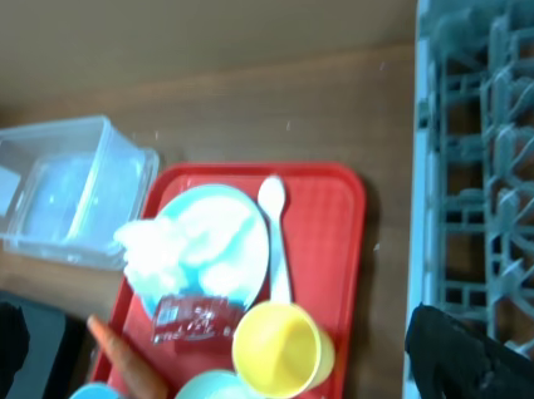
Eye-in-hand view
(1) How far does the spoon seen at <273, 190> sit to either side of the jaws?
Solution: 6.8 centimeters right
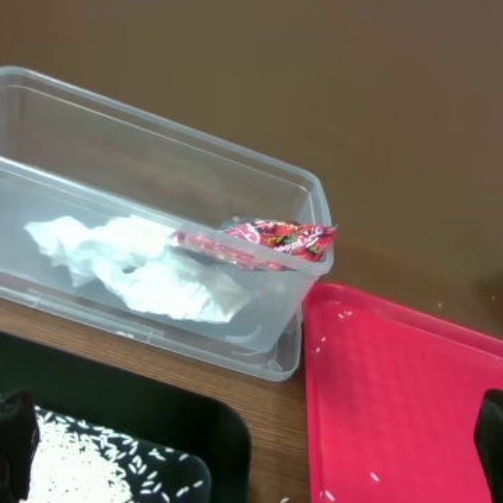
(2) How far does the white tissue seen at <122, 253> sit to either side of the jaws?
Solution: 9.6 centimeters left
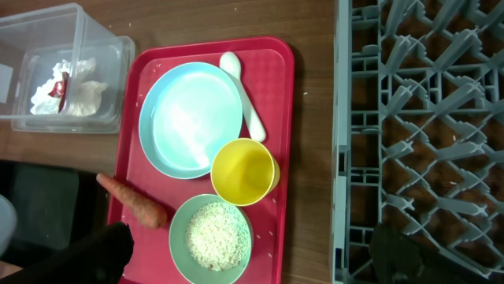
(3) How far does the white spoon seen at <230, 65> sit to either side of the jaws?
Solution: 3.1 centimeters left
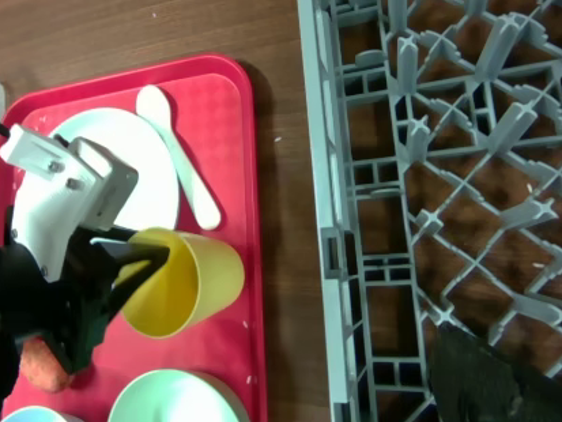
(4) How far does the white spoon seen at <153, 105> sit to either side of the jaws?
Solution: 6.5 centimeters left
